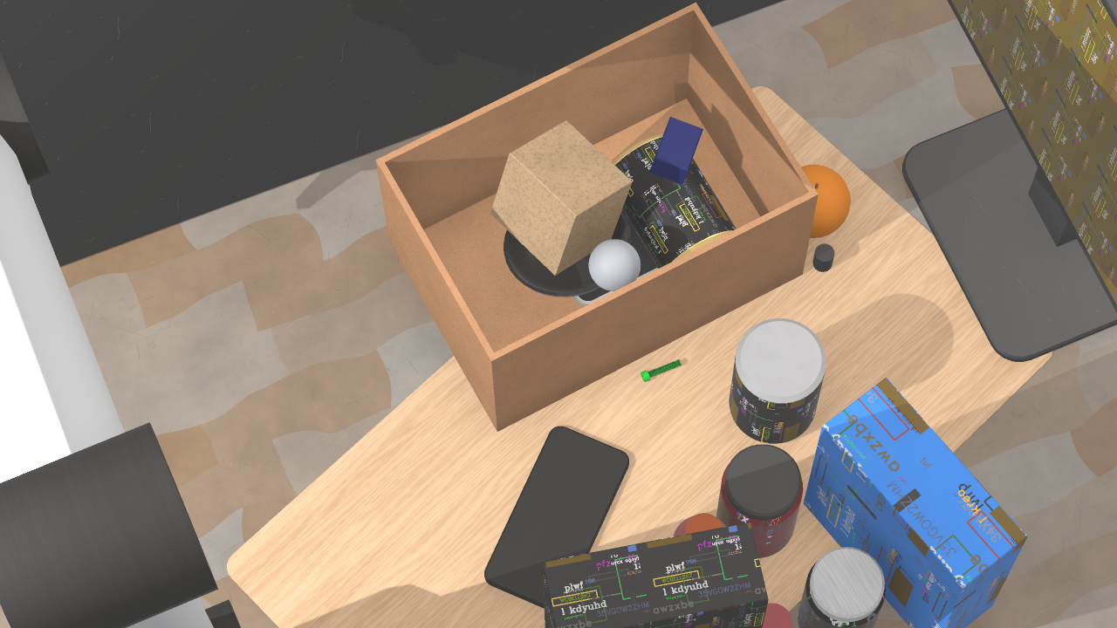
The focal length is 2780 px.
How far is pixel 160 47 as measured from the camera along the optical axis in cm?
247.4

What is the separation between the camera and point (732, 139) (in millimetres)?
2386

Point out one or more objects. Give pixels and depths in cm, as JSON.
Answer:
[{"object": "block", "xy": [676, 150], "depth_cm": 232.9}, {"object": "jar", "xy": [762, 495], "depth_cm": 221.0}]

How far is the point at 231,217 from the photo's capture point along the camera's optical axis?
2430 mm

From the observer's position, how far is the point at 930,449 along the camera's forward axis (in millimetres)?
2137

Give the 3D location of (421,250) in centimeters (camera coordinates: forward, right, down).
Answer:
(226.1, -11.1, -5.2)

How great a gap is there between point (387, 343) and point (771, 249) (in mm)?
343

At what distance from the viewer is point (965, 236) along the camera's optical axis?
2405mm

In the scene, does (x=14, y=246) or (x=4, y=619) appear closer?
(x=14, y=246)

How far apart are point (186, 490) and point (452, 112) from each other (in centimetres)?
63.7

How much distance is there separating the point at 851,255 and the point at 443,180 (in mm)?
362

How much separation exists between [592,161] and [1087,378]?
0.470 m

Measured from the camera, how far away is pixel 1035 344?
2.368 m

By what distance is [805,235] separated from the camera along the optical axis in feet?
7.604

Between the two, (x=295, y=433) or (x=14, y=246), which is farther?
(x=295, y=433)

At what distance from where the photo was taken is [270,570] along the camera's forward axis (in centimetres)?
231.0

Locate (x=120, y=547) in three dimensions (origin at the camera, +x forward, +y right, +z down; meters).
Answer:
(1.512, -0.238, 0.127)

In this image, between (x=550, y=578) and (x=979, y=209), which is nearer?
(x=550, y=578)
